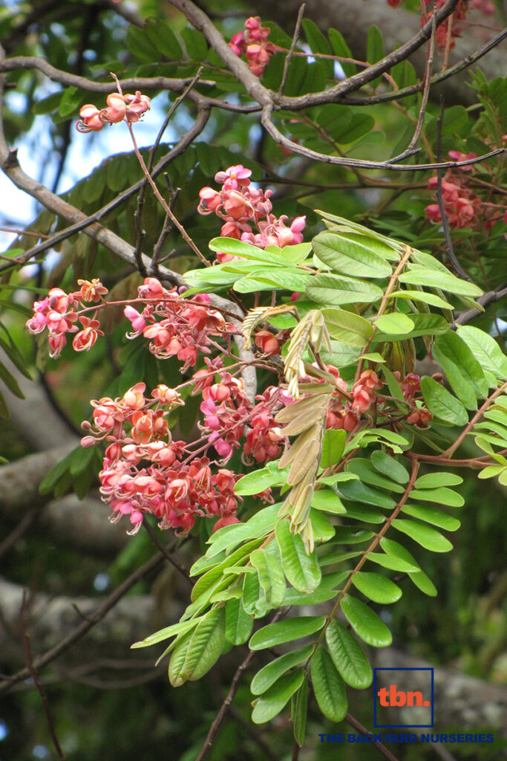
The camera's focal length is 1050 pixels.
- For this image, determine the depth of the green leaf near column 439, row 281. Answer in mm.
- I'd say 620 millimeters.
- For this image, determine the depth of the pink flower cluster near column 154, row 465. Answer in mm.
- I'd say 656 millimeters.
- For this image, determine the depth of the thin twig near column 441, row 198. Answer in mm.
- I'd say 815 millimeters.
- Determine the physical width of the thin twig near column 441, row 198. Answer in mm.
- 3 millimeters wide.
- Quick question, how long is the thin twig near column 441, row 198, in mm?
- around 137 millimeters
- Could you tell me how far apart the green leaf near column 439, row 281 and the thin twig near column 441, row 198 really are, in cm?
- 21.5 centimeters
